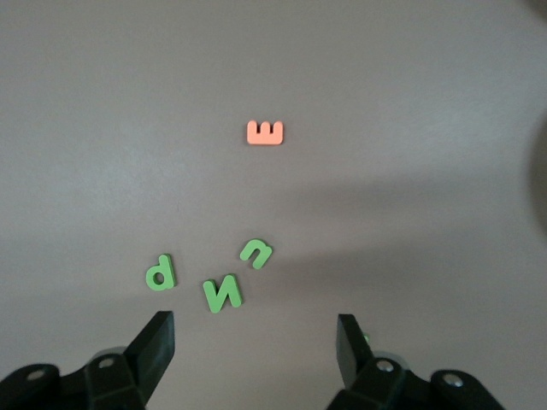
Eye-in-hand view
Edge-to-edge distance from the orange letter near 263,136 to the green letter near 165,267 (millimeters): 127 millimeters
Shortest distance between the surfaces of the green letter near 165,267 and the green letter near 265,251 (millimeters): 64 millimeters
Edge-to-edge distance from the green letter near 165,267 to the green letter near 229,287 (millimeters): 26 millimeters
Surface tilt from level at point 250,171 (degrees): 0 deg
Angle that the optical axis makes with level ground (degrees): 86 deg
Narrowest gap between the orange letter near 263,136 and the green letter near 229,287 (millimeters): 121 millimeters
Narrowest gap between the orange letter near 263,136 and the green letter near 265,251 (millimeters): 87 millimeters
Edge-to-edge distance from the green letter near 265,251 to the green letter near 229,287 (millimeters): 16 millimeters
